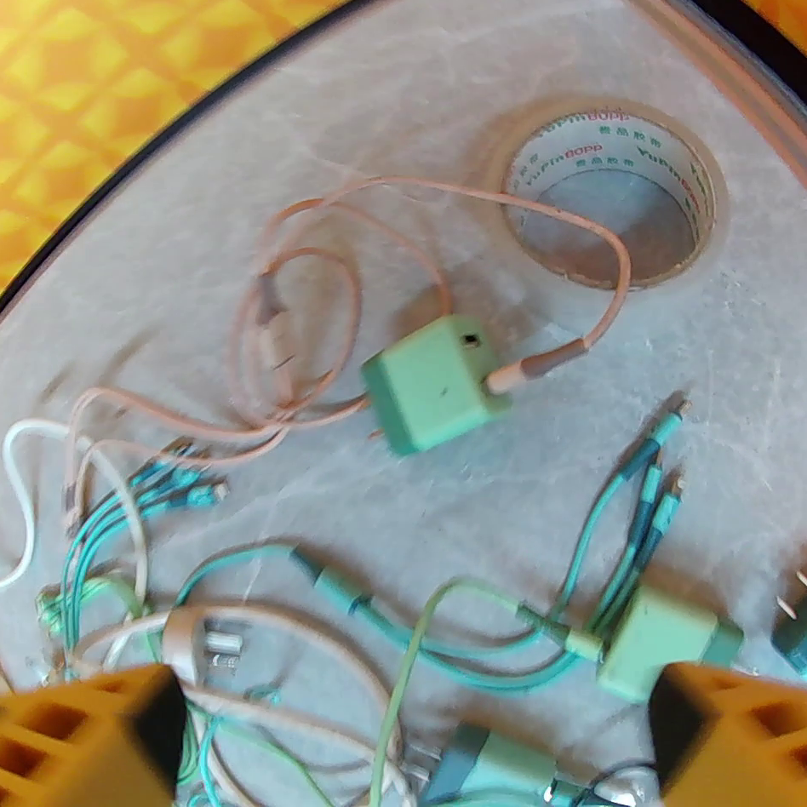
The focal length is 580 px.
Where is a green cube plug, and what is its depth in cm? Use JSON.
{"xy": [437, 386], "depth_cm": 20.1}
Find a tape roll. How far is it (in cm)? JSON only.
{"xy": [620, 191], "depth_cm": 22.4}
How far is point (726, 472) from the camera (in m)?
0.194
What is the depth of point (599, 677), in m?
0.178
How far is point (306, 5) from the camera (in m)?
0.305
